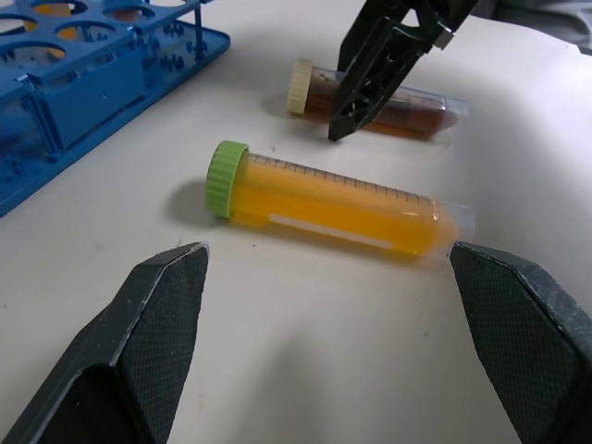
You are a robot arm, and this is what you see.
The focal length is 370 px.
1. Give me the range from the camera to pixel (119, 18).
roughly 208 mm
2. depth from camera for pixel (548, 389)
roughly 62 mm
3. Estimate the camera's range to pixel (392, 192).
roughly 162 mm
